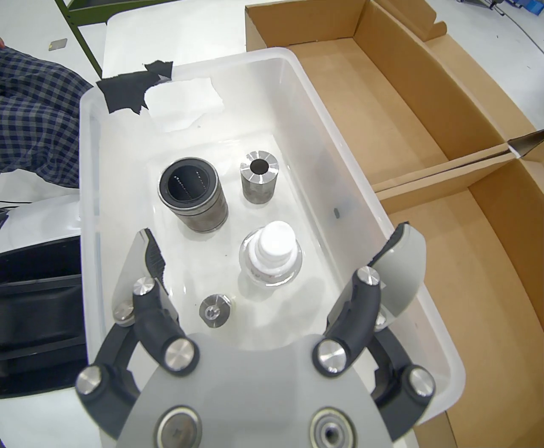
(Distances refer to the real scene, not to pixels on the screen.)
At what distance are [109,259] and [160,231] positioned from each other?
0.260ft

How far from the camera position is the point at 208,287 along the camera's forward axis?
20.5 cm

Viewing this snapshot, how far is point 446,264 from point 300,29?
0.399 m

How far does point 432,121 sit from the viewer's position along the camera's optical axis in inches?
10.54

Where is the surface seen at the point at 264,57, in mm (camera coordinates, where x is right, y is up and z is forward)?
(1, 151, 188)

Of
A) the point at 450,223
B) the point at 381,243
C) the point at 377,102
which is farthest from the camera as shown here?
the point at 377,102

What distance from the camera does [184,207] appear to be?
0.162m

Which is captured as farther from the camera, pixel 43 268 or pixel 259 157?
pixel 43 268

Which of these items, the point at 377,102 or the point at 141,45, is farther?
the point at 141,45

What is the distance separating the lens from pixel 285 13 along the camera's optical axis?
28.6 centimetres

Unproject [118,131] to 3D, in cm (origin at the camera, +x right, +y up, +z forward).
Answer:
(-14.7, 8.6, 20.2)

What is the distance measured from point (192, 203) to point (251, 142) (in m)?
0.141

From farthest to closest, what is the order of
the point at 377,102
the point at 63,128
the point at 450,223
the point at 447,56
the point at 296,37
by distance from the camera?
the point at 63,128, the point at 447,56, the point at 296,37, the point at 377,102, the point at 450,223

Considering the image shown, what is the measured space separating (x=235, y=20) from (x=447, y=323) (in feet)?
1.880

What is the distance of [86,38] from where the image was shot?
1.184 metres

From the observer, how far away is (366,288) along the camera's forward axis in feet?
0.258

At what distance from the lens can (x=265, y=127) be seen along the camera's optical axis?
0.267 metres

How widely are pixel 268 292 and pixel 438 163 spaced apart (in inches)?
11.10

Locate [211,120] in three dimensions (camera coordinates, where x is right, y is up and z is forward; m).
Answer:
(-0.061, 0.110, 0.234)

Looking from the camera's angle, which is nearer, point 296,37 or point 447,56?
point 296,37

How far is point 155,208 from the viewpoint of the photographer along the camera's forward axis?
0.233 metres

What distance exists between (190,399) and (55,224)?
0.621 metres

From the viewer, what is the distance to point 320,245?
221 mm
